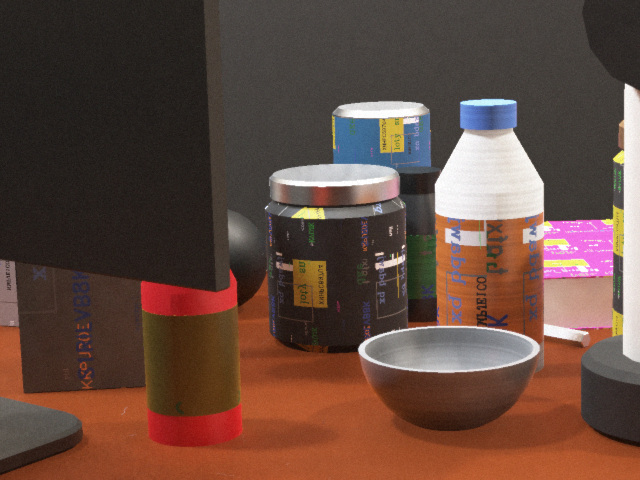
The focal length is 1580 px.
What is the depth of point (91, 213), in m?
0.616
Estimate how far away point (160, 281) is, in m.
0.598
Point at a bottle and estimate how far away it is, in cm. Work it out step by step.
Position in the image: (490, 228)
Edges: (489, 100), (489, 327)
Apparent size = 327 - 100 = 227 px
True size ≈ 12.1 cm
Distance = focal length · true size / apparent size = 1580 · 12.1 / 227 = 84.2 cm
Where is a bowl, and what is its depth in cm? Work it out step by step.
Position in the image: (449, 390)
Edges: (366, 378), (531, 378)
Apparent size = 531 - 366 = 165 px
True size ≈ 7.9 cm
Distance = focal length · true size / apparent size = 1580 · 7.9 / 165 = 75.6 cm
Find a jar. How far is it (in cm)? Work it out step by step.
Position in the image: (335, 256)
Edges: (334, 164), (338, 352)
Apparent size = √((338 - 334)² + (352 - 164)²) = 188 px
True size ≈ 11.6 cm
Distance = focal length · true size / apparent size = 1580 · 11.6 / 188 = 97.5 cm
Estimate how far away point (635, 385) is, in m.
0.722
